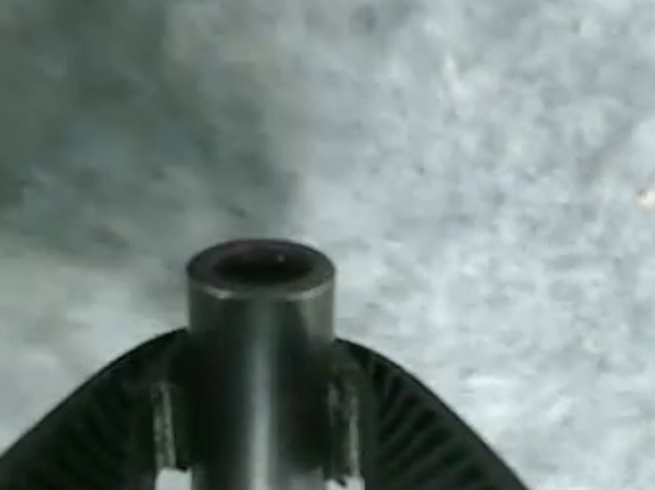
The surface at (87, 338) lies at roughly 136mm from the camera.
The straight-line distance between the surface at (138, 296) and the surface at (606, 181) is 79mm.
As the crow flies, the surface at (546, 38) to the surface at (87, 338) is 87mm.
